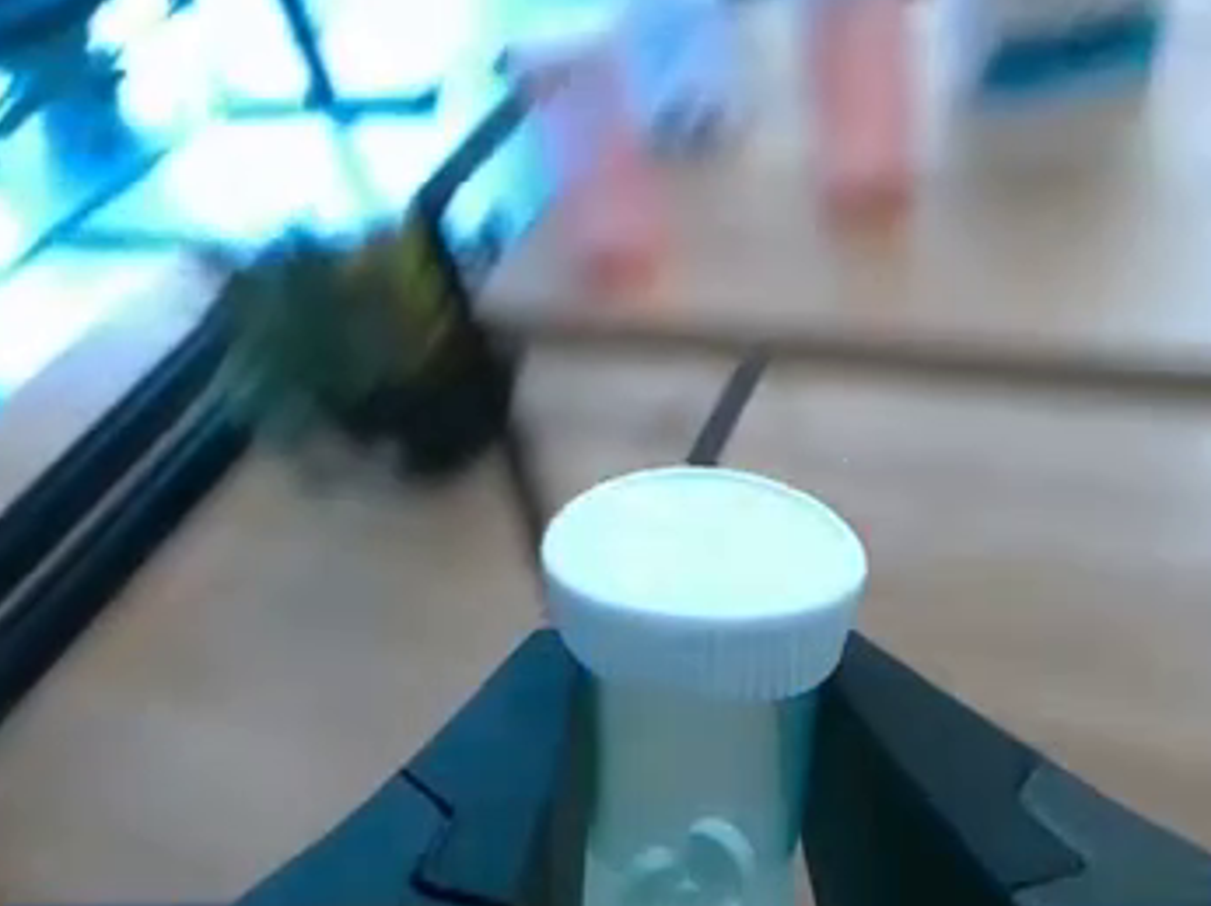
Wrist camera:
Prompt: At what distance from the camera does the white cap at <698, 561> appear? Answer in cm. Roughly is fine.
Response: roughly 9 centimeters

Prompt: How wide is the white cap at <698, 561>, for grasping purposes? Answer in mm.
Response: roughly 25 millimeters

